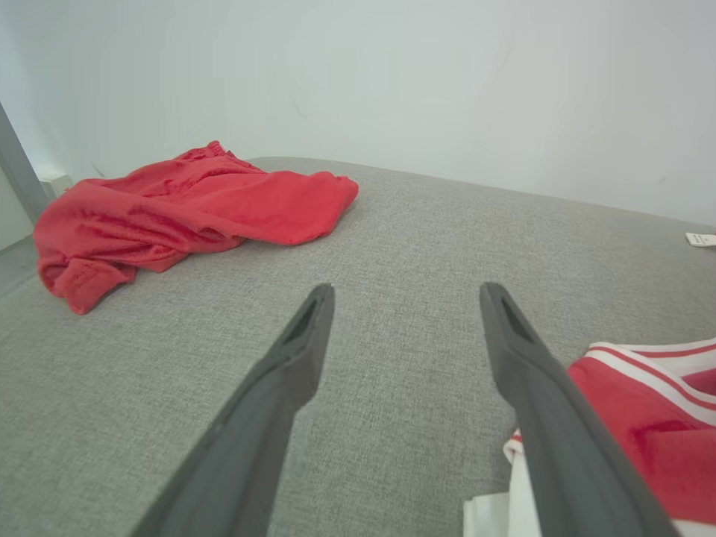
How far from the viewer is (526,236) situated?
0.306 m

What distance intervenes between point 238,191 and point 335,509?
0.236 m

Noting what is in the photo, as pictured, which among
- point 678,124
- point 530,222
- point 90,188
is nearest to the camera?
point 90,188

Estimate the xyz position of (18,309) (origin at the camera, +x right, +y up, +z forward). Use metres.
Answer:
(-0.223, -0.027, 0.255)

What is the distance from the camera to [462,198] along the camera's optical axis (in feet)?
1.227

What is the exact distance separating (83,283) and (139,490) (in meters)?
0.147

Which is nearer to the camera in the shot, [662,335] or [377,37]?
[662,335]

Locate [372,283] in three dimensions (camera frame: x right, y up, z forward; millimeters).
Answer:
(11, -11, 253)

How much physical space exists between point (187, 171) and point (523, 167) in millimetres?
469

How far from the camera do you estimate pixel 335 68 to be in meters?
0.566

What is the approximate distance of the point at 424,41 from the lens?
1.677 ft

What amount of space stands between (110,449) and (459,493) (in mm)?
158

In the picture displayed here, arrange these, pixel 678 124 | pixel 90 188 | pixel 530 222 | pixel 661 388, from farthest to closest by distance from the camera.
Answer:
pixel 678 124 → pixel 530 222 → pixel 90 188 → pixel 661 388

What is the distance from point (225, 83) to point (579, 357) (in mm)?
658

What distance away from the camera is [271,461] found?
71 mm

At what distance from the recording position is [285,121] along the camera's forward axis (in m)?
0.633

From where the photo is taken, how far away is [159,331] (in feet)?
0.746

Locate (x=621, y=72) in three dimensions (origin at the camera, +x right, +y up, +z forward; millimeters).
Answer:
(356, 268, 451)

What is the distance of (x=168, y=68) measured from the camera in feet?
2.108

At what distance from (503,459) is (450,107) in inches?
20.32

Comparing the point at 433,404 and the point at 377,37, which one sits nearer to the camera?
the point at 433,404

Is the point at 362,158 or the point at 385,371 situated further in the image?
the point at 362,158

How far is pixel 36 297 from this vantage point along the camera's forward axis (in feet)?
0.863
